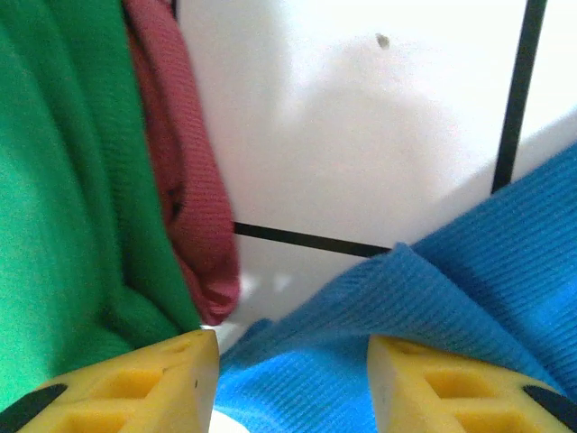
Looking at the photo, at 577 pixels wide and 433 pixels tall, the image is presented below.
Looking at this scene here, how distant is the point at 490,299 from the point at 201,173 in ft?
0.279

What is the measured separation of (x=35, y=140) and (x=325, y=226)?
0.074 metres

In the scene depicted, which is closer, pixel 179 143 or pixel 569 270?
pixel 569 270

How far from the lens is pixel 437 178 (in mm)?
92

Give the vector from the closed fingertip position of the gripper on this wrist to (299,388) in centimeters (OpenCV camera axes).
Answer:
(0.3, 1.7, 1.4)

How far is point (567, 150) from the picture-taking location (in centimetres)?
7.9

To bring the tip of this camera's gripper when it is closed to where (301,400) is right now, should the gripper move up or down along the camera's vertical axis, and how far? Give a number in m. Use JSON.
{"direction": "down", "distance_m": 0.021}

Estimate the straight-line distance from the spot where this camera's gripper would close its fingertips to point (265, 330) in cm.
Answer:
1.5

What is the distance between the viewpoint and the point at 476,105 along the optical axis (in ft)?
0.283

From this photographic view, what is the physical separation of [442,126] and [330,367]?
0.074m

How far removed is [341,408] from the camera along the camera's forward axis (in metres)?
0.106

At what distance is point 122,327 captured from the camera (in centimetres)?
8.6

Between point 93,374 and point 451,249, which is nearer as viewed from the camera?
point 93,374

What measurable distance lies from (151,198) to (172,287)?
2.5 centimetres

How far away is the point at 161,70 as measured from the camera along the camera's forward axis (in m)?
0.102

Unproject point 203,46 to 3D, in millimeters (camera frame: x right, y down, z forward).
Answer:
(-27, -55, 113)

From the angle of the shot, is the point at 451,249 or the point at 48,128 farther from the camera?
the point at 451,249

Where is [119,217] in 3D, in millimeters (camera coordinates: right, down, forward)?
(-44, 0, 93)

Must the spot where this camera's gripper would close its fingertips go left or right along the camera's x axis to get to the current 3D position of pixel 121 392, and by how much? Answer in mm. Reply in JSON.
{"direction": "left", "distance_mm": 35}

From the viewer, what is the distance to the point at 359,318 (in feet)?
0.285

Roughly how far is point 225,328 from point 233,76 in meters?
0.086

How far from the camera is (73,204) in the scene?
75 mm

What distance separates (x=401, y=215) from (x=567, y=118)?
1.67 inches

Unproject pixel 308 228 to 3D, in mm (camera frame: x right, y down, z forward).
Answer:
(7, 3, 109)

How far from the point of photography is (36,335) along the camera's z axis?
0.233ft
